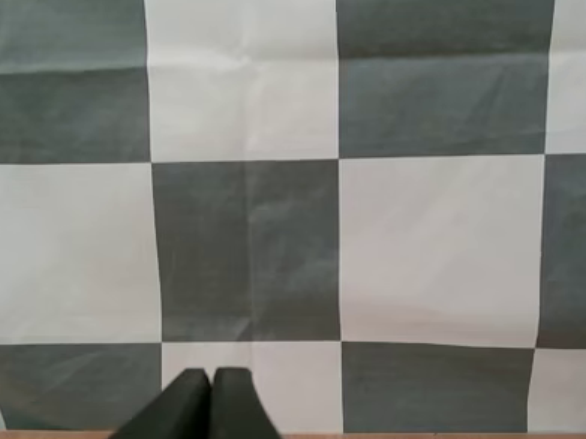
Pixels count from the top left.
* **camera range to the surface at (261,156):** 47.9 cm
* **the surface at (534,56) observed depth:** 43.8 cm
* **the surface at (438,143) distance from viewpoint:** 45.9 cm
